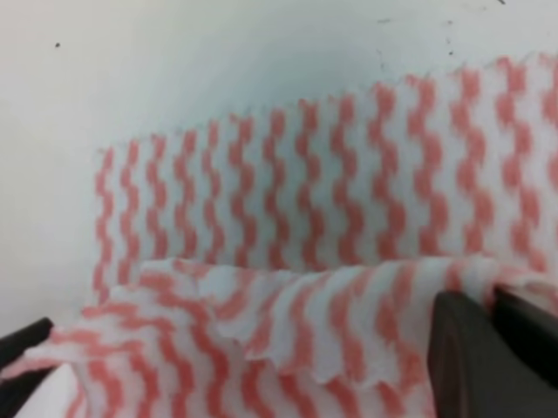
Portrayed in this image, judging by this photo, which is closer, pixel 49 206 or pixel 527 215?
pixel 527 215

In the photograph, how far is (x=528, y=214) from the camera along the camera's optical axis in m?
0.163

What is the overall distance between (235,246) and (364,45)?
89mm

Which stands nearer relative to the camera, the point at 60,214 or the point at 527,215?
the point at 527,215

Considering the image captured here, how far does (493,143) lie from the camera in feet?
0.560

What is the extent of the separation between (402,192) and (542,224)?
0.043m

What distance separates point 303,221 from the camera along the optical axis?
0.621ft

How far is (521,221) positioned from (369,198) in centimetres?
4.7

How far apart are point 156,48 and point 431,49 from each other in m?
0.119

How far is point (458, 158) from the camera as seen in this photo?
0.570 ft

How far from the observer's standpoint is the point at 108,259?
222mm

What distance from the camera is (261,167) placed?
7.89 inches

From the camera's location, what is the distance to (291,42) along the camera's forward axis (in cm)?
21.1

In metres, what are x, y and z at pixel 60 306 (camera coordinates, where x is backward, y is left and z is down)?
(-0.232, 0.091, 0.036)

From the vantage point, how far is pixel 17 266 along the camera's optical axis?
0.809ft

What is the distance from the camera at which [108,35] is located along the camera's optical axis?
0.818 ft

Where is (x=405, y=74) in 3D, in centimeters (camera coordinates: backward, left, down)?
(-18.8, -4.8, -5.3)

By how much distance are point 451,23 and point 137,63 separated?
134mm

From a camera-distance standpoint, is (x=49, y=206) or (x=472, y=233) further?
(x=49, y=206)

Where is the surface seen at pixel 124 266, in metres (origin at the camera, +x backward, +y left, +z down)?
(-0.217, 0.059, 0.017)

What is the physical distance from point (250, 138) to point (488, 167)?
86 millimetres
